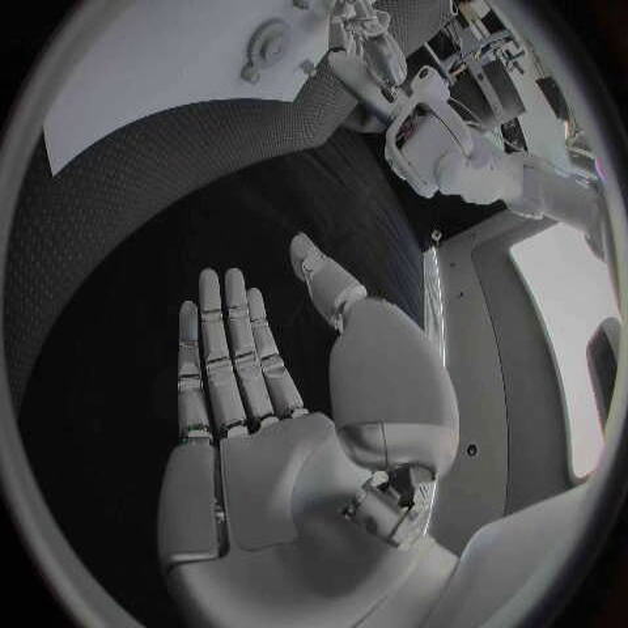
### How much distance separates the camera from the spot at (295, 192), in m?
0.983 metres

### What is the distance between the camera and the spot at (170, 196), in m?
0.213 metres

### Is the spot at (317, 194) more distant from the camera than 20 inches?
yes

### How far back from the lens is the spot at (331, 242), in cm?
114.1 centimetres

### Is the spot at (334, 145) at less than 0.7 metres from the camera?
no

